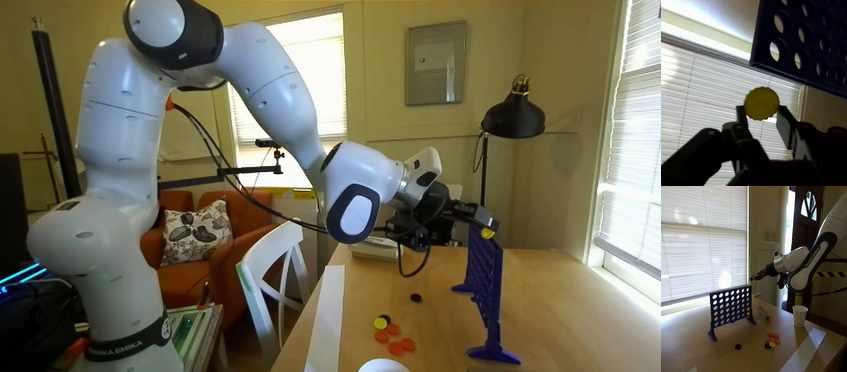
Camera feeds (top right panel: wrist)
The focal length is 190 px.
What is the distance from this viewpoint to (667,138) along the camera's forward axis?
1.876ft

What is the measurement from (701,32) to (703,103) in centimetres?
25.6

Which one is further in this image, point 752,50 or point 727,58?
point 727,58

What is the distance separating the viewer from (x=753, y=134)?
0.741 metres

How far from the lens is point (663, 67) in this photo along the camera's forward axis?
0.574m

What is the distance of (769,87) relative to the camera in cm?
79.4

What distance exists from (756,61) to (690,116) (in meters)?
0.492

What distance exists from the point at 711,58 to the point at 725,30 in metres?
0.115

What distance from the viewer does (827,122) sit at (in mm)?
855

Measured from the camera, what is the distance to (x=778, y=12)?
8.15 inches

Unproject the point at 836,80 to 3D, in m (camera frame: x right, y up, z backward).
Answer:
(0.105, 0.016, -0.263)

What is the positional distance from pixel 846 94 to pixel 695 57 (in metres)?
0.503

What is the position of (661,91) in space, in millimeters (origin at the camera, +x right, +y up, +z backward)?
(-294, 6, -568)

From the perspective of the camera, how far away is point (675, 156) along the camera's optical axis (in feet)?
0.300

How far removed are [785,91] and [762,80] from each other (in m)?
0.120

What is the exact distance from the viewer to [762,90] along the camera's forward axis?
0.161 meters

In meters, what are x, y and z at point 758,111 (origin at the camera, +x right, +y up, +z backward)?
(0.003, -0.016, -0.161)

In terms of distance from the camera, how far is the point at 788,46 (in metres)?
0.208

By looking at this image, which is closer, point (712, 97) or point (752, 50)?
point (752, 50)

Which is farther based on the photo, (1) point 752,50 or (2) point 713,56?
(2) point 713,56

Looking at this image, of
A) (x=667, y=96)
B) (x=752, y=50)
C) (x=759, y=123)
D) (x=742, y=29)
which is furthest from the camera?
(x=759, y=123)

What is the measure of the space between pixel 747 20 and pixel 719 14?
8.7cm

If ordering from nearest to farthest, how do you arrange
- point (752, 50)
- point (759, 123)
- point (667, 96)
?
1. point (752, 50)
2. point (667, 96)
3. point (759, 123)
